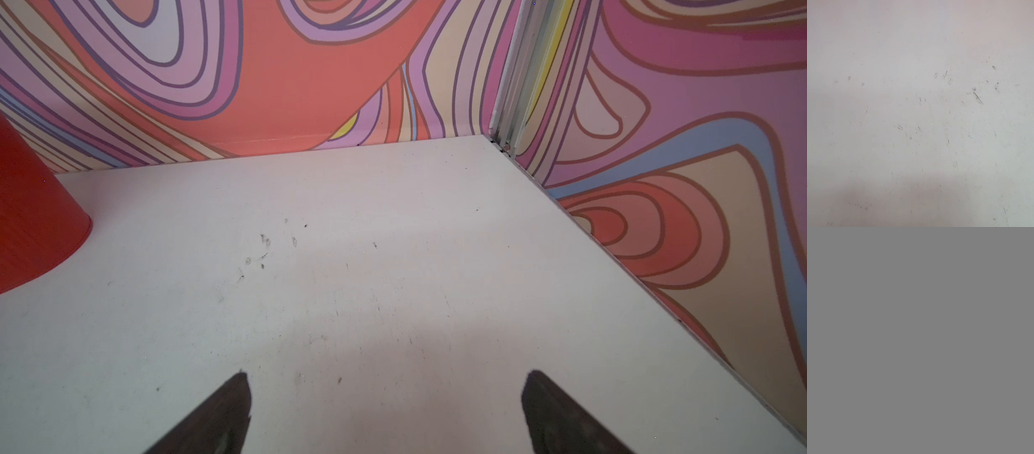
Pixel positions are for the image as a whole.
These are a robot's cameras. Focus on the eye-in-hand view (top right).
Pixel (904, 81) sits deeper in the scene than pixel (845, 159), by 0.060 m.
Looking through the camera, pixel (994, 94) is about 0.246 m away.
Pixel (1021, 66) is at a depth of 0.274 m.
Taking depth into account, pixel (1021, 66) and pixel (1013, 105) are 0.064 m apart.
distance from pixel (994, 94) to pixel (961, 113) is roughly 0.046 m
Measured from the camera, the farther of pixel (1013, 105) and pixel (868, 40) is pixel (868, 40).
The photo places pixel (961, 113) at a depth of 0.229 m.
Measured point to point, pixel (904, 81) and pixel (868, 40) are 0.088 m apart.
